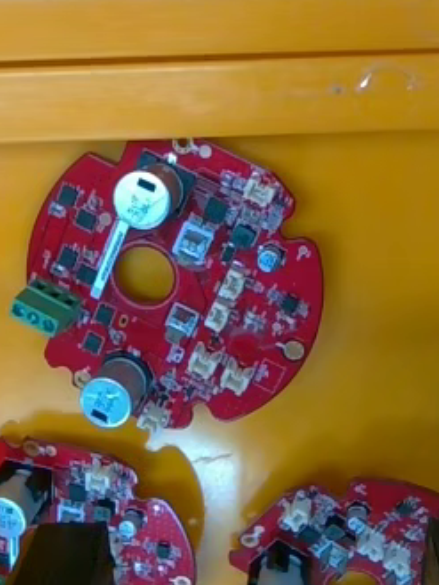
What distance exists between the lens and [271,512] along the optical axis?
24.5cm

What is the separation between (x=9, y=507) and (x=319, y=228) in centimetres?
13.2

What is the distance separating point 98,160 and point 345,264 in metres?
0.080

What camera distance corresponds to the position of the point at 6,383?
0.242 m

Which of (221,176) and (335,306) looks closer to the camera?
(221,176)

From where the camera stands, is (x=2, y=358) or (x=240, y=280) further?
(x=2, y=358)

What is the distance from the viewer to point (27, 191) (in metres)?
0.213

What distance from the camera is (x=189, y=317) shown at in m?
0.212

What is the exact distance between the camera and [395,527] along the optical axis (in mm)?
239

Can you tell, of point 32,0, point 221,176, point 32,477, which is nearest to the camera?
point 32,0

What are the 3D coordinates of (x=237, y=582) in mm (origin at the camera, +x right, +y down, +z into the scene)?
(7, 106, 271)

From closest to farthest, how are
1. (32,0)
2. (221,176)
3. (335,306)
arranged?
(32,0) < (221,176) < (335,306)

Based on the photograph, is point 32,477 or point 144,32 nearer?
point 144,32

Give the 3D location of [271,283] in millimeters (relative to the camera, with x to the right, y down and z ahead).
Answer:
(15, -3, 205)

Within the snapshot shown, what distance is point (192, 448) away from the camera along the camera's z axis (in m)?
0.247

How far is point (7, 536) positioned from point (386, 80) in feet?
0.621

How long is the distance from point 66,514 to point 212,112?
0.167 meters

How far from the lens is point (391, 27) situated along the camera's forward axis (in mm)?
126

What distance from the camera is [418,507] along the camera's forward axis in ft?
0.767

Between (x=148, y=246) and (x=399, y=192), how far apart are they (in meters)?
0.077

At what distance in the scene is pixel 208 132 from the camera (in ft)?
0.452

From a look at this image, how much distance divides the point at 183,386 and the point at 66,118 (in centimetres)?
10.8

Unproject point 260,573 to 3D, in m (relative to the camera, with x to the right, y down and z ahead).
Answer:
(0.014, 0.095, 0.250)
